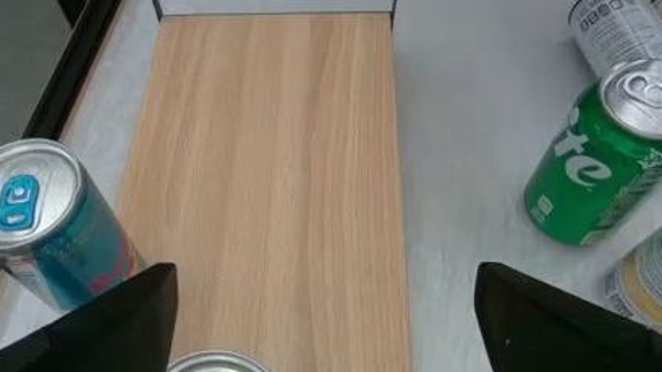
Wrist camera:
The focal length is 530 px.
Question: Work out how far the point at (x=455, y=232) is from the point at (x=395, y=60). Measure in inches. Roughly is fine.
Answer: 7

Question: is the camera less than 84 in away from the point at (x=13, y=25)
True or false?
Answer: True.

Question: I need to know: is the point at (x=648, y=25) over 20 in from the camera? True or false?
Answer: False.

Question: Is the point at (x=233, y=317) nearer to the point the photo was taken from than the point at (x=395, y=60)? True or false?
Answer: True.

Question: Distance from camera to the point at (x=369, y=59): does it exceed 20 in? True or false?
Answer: False.

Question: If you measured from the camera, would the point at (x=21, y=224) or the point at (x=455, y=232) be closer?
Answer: point at (x=21, y=224)

